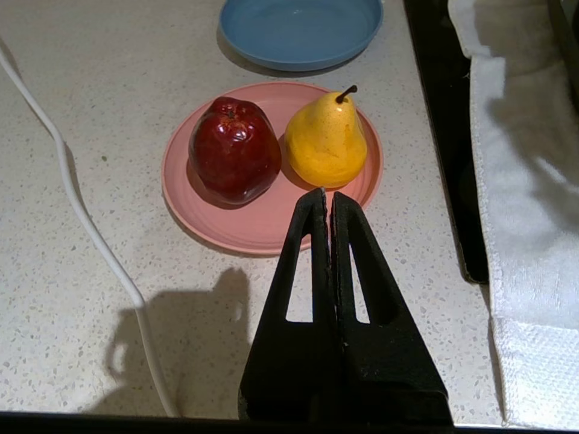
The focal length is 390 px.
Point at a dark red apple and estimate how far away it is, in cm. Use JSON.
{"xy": [234, 154], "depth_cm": 28.3}
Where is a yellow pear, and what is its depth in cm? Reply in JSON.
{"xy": [325, 134], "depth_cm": 29.4}
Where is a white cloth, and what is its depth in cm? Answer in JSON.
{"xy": [577, 232], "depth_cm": 30.6}
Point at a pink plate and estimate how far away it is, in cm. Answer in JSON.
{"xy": [245, 229], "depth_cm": 32.8}
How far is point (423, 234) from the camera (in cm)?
32.7
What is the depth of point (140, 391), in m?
0.270
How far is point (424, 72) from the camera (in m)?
0.432
